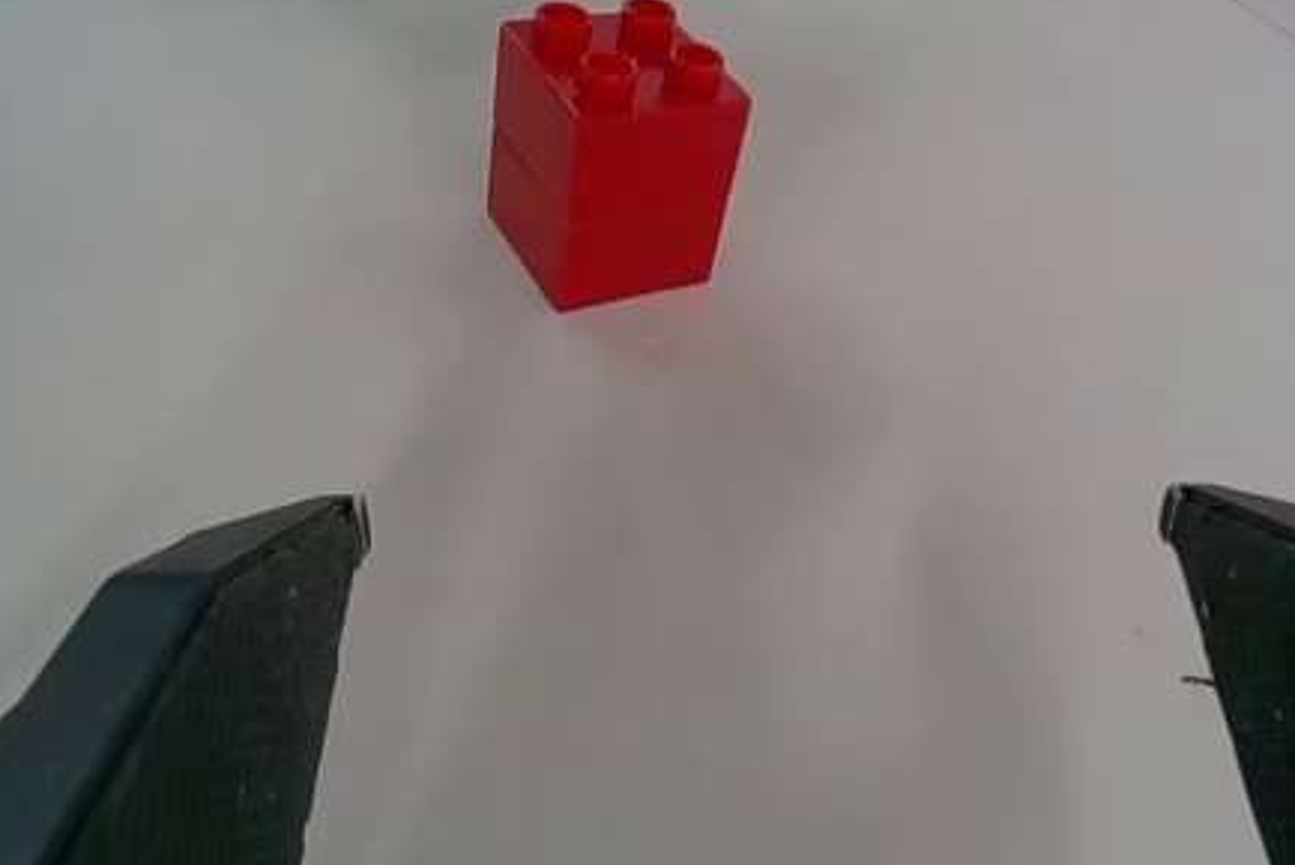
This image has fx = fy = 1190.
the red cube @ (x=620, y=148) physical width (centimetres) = 4
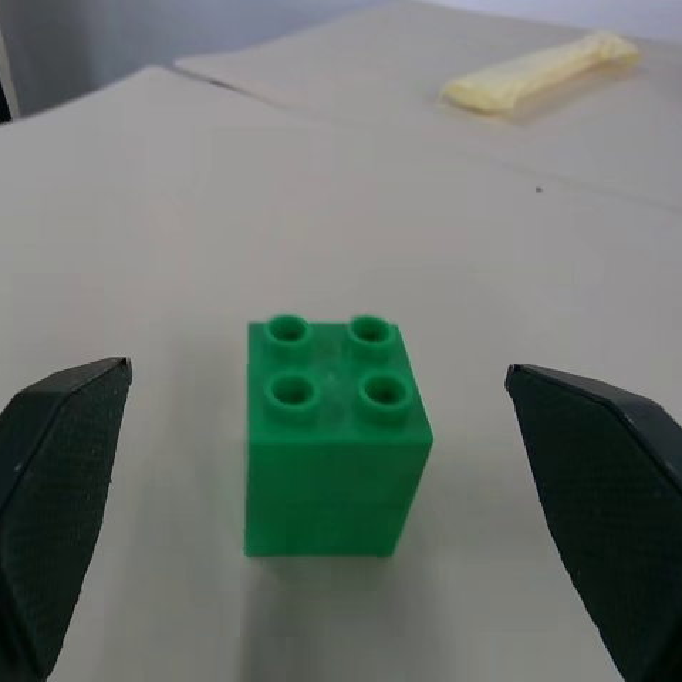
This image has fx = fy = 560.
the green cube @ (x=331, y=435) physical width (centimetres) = 3
